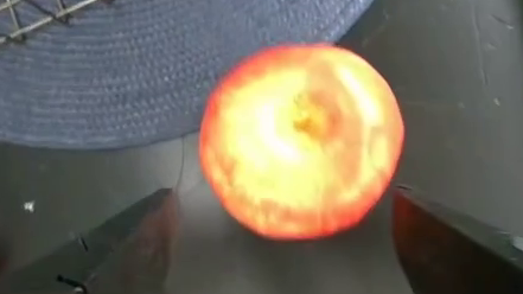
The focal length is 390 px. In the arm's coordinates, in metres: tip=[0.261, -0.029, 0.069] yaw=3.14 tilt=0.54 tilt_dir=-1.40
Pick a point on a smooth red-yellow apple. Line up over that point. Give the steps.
Smooth red-yellow apple: at (301, 139)
Spot straight below the gripper: (291, 209)
Gap right in the picture ≈ 0.003 m
Gap up in the picture ≈ 0.022 m
Picture right, in the arm's axes = (cos(yaw), sin(yaw)) = (cos(3.14), sin(3.14)) = (-1.000, 0.002)
Picture up, in the arm's axes = (-sin(yaw), cos(yaw)) = (-0.002, -1.000)
Move = gap right * picture right + gap up * picture up = 0.003 * (-1.000, 0.002) + 0.022 * (-0.002, -1.000) = (-0.003, -0.022) m
Goal = tip + move = (0.261, -0.029) + (-0.003, -0.022) = (0.258, -0.051) m
Length of the move = sqrt((-0.003)^2 + (-0.022)^2) = 0.022 m
Lined up before moving (within 0.02 m)? 0.022 >= 0.02, so no
